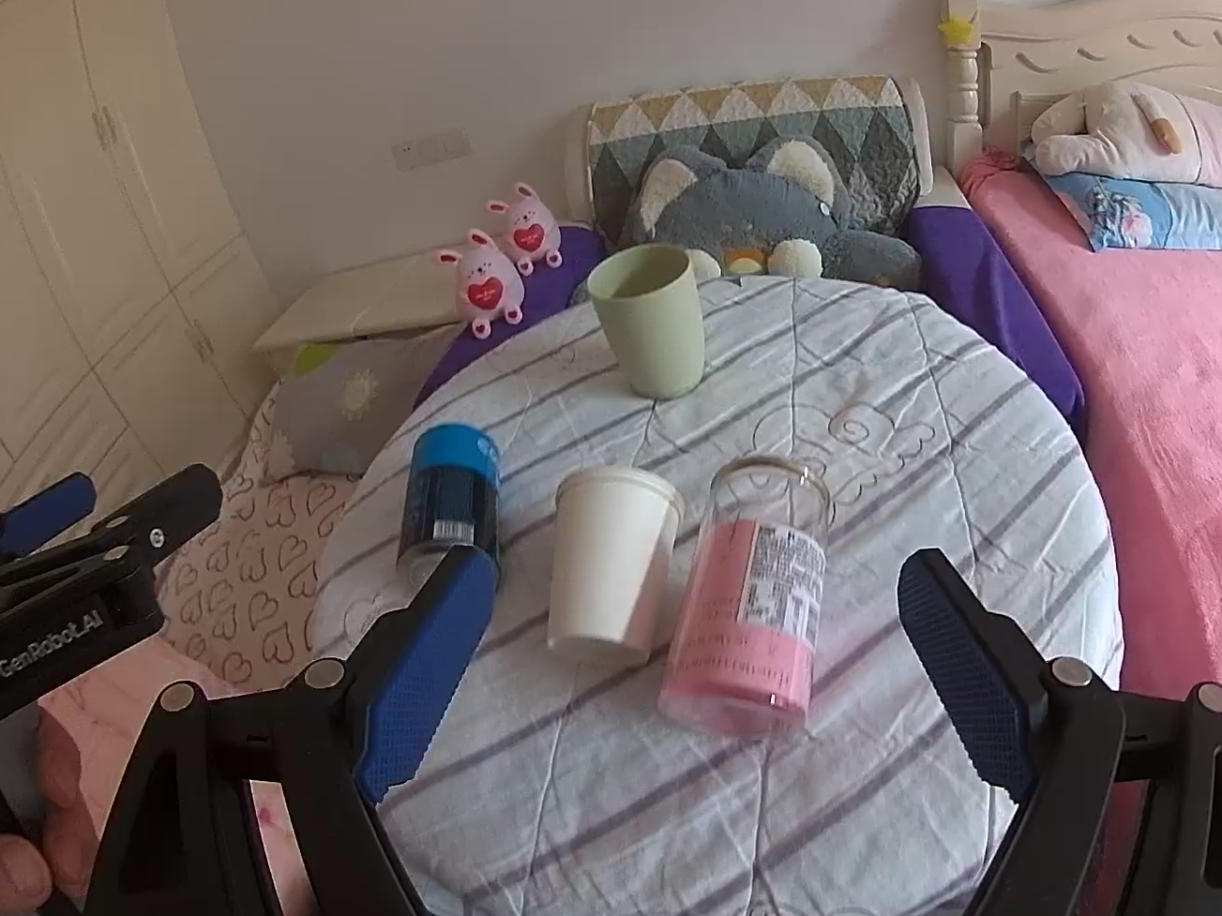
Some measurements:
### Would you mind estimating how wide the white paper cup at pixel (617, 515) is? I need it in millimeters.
It measures about 61 millimeters.

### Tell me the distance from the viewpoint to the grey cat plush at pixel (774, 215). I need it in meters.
The camera is 0.990 meters from the grey cat plush at pixel (774, 215).

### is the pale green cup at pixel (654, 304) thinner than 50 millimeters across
no

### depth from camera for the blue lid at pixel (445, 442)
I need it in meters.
Maybe 0.368 meters.

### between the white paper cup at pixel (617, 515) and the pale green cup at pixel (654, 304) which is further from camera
The more distant is the pale green cup.

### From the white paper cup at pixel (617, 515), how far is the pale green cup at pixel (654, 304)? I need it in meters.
Looks like 0.163 meters.

